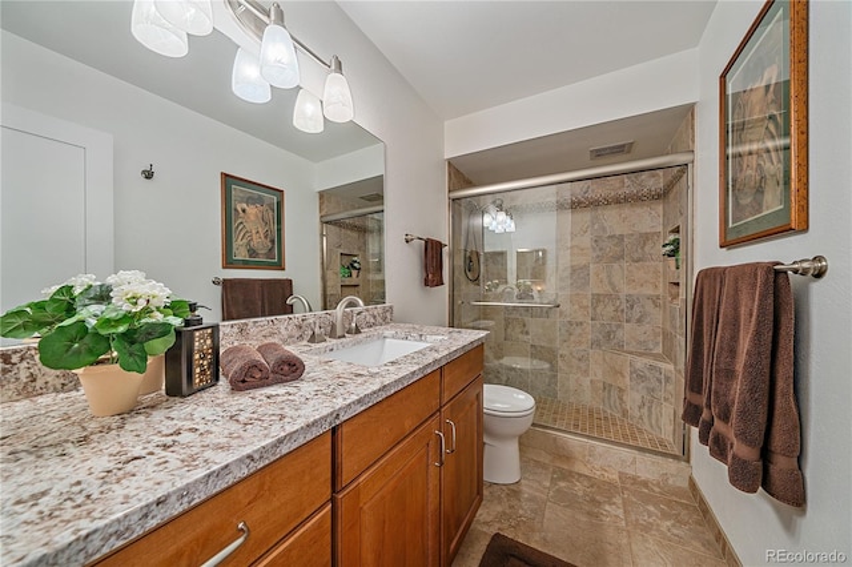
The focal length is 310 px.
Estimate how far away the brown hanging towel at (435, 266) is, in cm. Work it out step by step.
Edge pixels: (433, 239), (433, 287)
True size ≈ 32.5 cm
Size in pixels = 287 − 239 = 48 px
Distance = focal length × true size / size in pixels = 310 × 32.5 / 48 = 209.9 cm
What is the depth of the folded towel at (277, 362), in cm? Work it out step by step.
Edge pixels: (271, 341), (290, 381)
True size ≈ 10.7 cm
Size in pixels = √((290 − 271)² + (381 − 341)²) = 44 px
Distance = focal length × true size / size in pixels = 310 × 10.7 / 44 = 75.4 cm
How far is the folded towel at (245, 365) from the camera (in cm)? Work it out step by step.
Edge pixels: (220, 368), (269, 368)
True size ≈ 10.9 cm
Size in pixels = 269 − 220 = 49 px
Distance = focal length × true size / size in pixels = 310 × 10.9 / 49 = 69.0 cm
